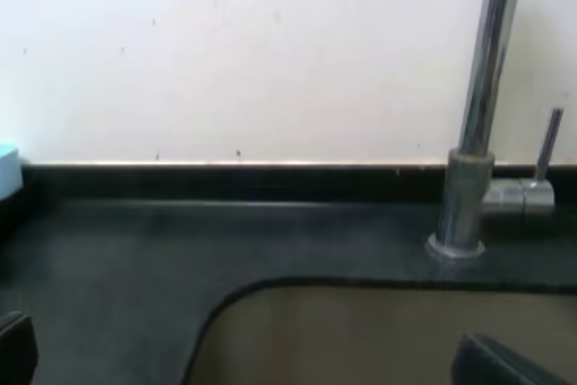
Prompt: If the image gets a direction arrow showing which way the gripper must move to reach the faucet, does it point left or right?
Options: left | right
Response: right

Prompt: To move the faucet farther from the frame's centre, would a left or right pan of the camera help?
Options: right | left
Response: left

